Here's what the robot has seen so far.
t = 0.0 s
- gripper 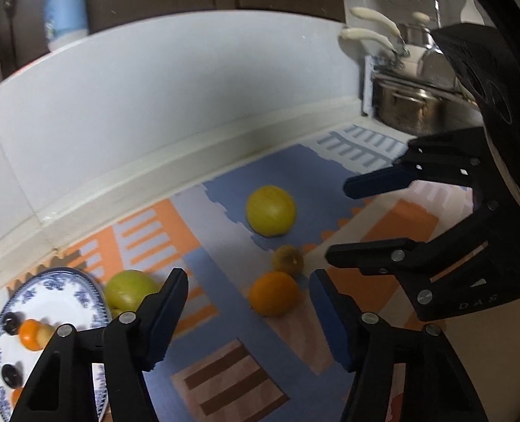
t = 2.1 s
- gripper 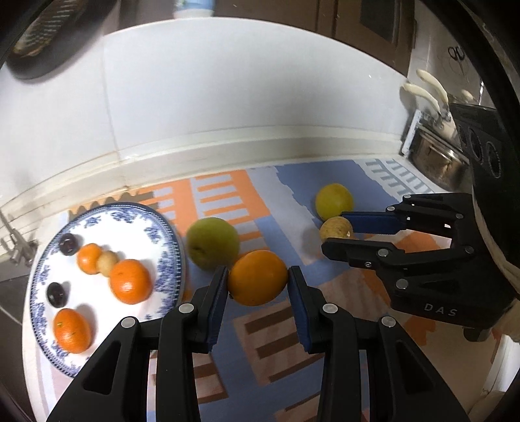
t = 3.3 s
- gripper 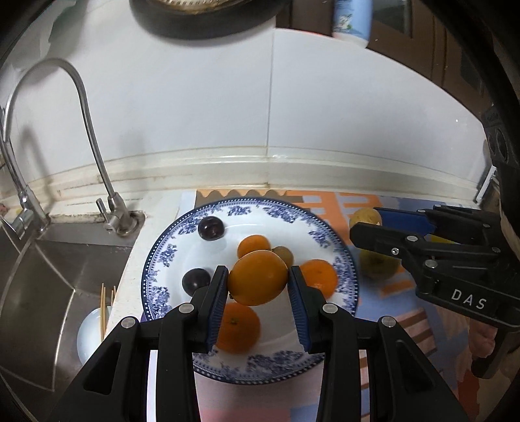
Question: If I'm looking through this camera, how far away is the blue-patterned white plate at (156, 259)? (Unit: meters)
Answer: 0.189m

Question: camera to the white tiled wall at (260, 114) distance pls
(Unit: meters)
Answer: 0.253m

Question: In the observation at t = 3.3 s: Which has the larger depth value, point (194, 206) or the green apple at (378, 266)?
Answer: point (194, 206)

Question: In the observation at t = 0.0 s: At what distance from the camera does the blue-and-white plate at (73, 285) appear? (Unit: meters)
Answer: 0.178m

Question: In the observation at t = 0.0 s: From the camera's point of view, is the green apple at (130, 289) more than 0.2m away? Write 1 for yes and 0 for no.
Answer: 0

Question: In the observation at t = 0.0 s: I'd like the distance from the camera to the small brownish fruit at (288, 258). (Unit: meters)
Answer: 0.184m

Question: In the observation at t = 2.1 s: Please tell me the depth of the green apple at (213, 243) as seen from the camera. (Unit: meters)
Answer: 0.158m

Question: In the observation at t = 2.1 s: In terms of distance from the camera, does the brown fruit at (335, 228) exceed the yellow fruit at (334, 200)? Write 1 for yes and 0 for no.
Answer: 0

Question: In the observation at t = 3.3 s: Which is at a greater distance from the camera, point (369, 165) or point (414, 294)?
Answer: point (369, 165)

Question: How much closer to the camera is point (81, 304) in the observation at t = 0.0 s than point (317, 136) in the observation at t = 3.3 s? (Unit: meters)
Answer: 0.116m

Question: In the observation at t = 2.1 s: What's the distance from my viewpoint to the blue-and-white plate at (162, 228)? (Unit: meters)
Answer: 0.198m

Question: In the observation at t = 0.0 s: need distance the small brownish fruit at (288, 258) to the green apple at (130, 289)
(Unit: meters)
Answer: 0.125m

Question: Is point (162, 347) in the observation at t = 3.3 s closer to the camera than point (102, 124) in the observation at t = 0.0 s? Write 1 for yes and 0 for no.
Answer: 1

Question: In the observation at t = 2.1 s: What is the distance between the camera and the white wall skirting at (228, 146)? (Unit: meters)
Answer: 0.297m

